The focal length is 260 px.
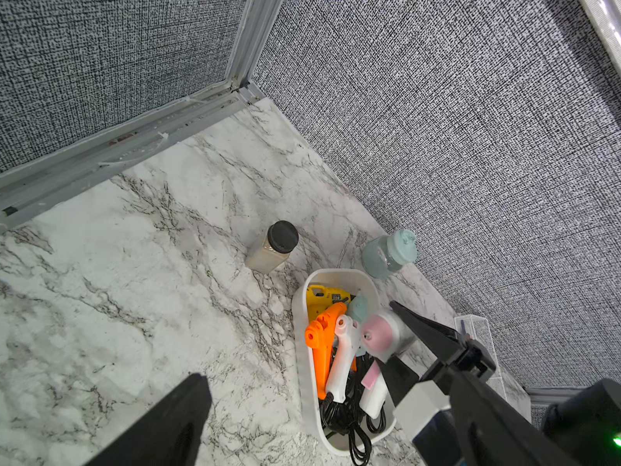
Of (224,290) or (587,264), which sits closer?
(224,290)

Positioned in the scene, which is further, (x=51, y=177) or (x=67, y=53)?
(x=51, y=177)

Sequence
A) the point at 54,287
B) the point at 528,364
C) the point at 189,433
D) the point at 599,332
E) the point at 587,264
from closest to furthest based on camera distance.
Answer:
1. the point at 189,433
2. the point at 54,287
3. the point at 587,264
4. the point at 599,332
5. the point at 528,364

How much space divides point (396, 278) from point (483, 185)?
0.265 meters

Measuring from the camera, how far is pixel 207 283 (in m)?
0.391

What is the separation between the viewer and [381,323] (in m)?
0.250

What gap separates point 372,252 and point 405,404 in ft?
1.219

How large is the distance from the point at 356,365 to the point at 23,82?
523 mm

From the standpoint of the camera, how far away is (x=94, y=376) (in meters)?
0.297

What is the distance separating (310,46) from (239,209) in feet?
1.117

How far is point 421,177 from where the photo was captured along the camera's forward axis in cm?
57.1

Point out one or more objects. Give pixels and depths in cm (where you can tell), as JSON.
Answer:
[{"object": "white storage box", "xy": [299, 322]}, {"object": "pale teal bottle", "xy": [387, 254], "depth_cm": 51.7}, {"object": "pink nozzle", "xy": [378, 335], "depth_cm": 24.9}, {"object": "black lid", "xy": [283, 235], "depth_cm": 36.6}]

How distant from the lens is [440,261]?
66.5cm

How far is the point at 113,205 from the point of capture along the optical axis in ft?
1.204

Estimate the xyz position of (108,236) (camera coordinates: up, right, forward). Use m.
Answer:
(-0.004, -0.258, 0.352)

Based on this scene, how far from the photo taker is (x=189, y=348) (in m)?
0.350

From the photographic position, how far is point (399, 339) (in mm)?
248

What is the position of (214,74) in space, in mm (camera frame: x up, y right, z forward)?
(300, -193, 546)
